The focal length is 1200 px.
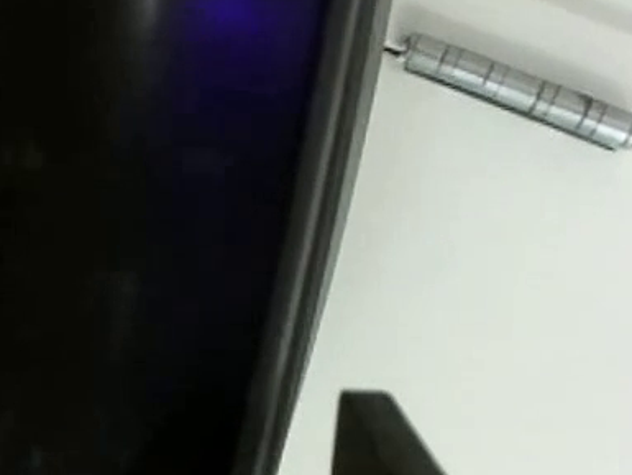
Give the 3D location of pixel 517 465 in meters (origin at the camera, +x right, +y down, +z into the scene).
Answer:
(0.102, 0.120, 0.659)

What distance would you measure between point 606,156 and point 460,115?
0.074m

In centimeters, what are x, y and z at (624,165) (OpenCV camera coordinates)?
(14.9, -3.4, 65.9)

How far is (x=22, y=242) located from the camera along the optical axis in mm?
148

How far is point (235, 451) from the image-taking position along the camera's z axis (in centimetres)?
15.0

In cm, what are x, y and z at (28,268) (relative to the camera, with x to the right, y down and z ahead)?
(-3.6, 0.4, 14.9)

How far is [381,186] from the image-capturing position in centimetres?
67.6

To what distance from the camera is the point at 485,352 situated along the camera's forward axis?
0.663 m

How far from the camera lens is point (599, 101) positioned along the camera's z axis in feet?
2.170

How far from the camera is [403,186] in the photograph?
67.5cm

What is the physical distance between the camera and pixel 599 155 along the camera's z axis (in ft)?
2.171

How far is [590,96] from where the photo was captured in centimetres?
66.3

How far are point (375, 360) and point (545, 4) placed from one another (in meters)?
0.202

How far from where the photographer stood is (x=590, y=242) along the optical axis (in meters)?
0.660
